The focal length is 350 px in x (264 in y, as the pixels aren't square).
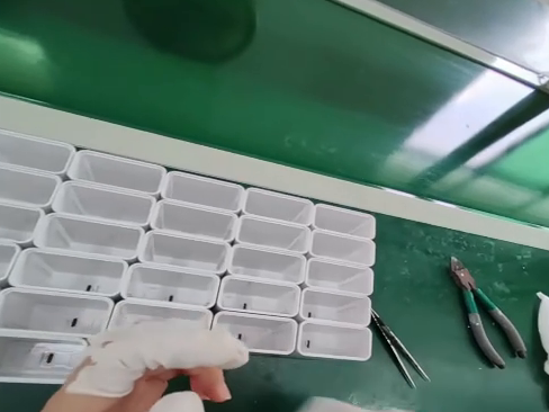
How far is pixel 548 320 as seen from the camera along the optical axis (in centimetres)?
34.0

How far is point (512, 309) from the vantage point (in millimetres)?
353

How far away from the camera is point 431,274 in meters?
0.349

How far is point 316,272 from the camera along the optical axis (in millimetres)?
323

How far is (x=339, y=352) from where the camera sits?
0.850ft
